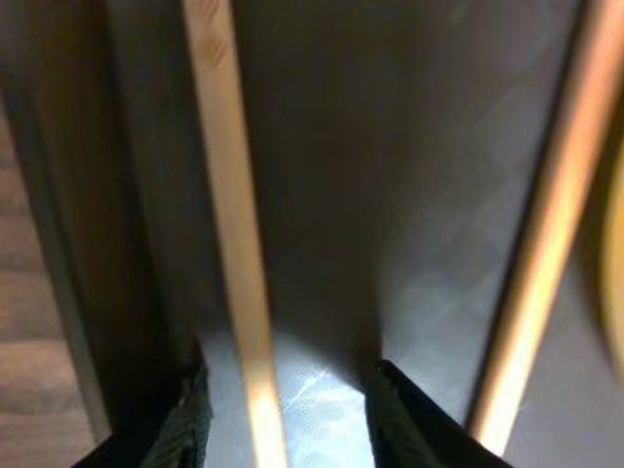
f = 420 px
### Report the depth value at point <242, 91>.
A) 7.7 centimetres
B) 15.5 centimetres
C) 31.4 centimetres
A

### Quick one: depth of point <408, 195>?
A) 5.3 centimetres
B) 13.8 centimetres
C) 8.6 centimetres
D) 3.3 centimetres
C

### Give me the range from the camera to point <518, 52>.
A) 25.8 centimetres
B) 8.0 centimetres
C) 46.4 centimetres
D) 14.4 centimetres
B

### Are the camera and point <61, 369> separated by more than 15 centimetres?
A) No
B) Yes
A

